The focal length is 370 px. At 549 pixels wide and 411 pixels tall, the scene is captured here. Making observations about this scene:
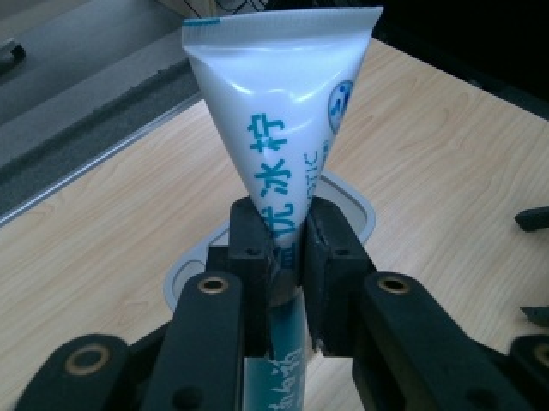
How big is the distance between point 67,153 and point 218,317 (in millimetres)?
1355

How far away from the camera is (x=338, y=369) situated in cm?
31.6

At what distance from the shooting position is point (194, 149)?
44.7 centimetres

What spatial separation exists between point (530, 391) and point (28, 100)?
66.52 inches

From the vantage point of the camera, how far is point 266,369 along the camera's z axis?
0.341 feet

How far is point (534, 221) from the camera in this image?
0.373 meters

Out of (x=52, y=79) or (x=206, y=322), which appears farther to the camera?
(x=52, y=79)

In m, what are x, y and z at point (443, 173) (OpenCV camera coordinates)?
(0.186, -0.035, 0.427)

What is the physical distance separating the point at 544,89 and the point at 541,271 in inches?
45.80

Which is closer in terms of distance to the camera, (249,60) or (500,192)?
(249,60)

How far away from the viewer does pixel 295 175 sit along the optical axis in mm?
88

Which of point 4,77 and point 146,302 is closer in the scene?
point 146,302

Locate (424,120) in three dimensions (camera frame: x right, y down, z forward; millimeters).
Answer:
(183, -105, 473)

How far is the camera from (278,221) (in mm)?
92

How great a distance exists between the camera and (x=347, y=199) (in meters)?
0.283

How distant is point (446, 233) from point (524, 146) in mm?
162

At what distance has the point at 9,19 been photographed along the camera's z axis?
1.034 metres

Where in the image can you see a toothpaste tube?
(282, 112)
